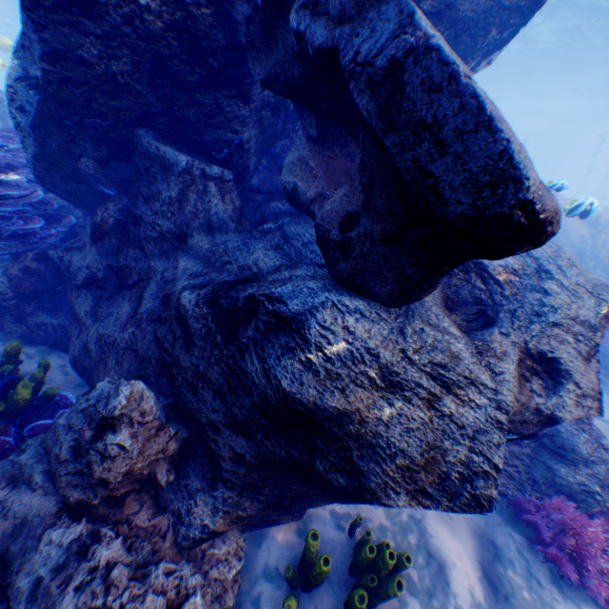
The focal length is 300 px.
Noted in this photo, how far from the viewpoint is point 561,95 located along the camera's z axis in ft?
121

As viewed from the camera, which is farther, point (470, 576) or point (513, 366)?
point (470, 576)

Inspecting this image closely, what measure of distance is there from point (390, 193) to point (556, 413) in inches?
96.1

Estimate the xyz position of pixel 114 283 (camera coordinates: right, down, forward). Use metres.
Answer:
(-2.52, -0.28, 4.04)

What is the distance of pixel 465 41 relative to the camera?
15.8ft

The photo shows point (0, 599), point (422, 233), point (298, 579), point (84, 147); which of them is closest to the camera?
point (422, 233)

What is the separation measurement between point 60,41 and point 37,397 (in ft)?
12.1

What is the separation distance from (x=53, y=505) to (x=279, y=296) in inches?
90.7

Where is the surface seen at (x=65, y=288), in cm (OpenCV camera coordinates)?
(-393, -26, 500)

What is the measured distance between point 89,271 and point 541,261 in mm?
5436

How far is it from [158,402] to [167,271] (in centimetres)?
165

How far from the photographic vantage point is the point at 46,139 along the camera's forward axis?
11.7ft

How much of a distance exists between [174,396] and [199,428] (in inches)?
15.6

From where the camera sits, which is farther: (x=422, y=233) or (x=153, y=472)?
(x=153, y=472)

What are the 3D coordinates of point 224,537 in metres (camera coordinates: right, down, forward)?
(-0.71, 2.05, 2.69)

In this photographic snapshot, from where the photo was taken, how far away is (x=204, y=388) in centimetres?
264

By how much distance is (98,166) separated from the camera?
12.8 feet

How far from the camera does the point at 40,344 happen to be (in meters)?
4.74

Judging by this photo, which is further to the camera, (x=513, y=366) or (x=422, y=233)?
(x=513, y=366)

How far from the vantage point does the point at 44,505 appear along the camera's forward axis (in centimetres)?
228

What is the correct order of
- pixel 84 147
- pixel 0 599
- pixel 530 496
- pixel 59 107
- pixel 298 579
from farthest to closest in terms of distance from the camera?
pixel 530 496
pixel 84 147
pixel 59 107
pixel 298 579
pixel 0 599

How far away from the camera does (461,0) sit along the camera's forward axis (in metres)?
4.26

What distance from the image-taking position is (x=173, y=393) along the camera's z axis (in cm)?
285
